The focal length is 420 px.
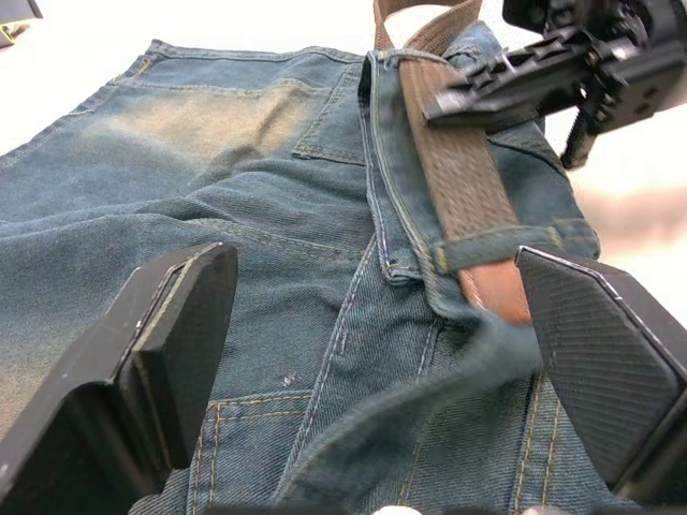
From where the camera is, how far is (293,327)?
19.7cm

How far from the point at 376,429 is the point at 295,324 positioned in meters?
0.066

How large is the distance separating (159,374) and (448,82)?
198 millimetres

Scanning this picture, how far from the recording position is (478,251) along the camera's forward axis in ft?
0.604

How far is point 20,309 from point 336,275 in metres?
0.167

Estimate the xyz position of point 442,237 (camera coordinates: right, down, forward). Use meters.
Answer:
(0.046, -0.008, 0.193)

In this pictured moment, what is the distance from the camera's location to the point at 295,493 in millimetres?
140

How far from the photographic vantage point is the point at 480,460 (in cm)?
15.8

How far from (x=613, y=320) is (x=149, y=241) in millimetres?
222

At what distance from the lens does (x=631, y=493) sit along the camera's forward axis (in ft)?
0.221

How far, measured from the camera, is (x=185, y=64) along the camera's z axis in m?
0.410

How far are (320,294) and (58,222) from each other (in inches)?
6.86

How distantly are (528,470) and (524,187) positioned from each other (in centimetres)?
13.1

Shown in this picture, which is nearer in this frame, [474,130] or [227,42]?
[474,130]

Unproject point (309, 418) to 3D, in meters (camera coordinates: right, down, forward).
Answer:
(-0.013, 0.063, 0.162)

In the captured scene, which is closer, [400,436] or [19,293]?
[400,436]

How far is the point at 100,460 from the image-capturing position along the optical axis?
5.8 cm

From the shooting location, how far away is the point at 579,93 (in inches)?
7.63

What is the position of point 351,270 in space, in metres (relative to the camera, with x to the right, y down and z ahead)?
(0.005, 0.008, 0.217)

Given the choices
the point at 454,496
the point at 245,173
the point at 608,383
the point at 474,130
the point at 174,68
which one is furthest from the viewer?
the point at 174,68

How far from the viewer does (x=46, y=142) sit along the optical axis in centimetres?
34.2

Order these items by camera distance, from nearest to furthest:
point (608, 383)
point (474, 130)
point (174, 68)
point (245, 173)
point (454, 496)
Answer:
point (608, 383) → point (454, 496) → point (474, 130) → point (245, 173) → point (174, 68)

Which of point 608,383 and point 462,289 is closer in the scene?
point 608,383
